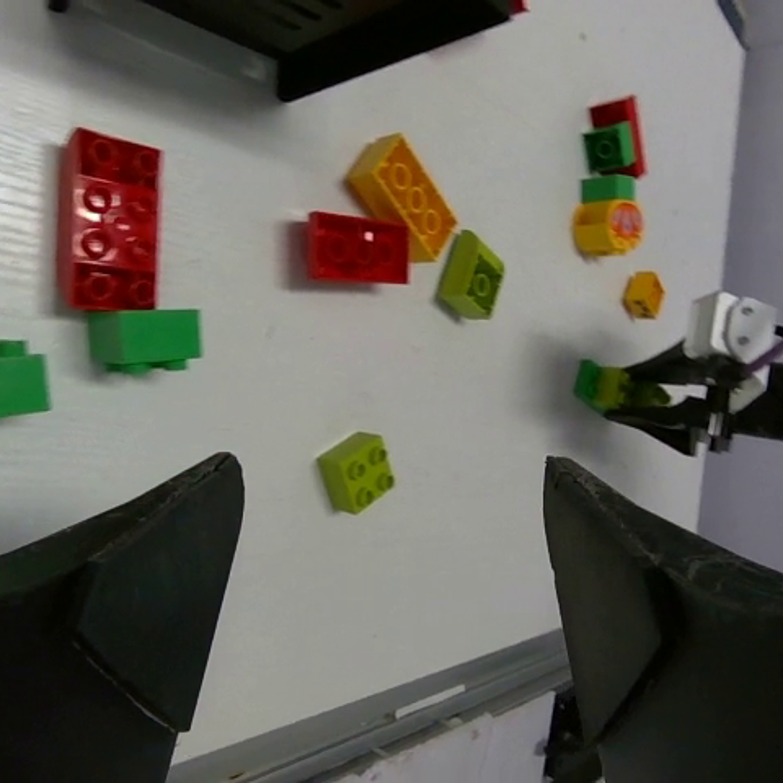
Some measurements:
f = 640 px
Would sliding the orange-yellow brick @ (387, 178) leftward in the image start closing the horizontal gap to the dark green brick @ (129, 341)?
Yes.

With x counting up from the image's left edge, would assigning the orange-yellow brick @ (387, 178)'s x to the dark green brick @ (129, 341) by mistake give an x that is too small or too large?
Too large.

